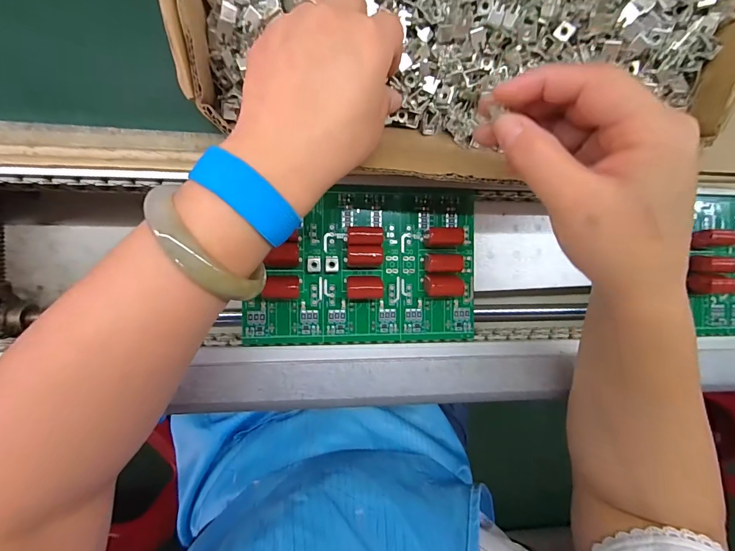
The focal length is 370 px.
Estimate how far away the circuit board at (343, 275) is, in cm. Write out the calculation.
Edge pixels: (242, 303), (474, 303)
Actual size: about 17.8 cm
Apparent size = 474 - 242 = 232 px
Depth = focal length * actual size / apparent size = 370 * 17.8 / 232 = 28.4 cm
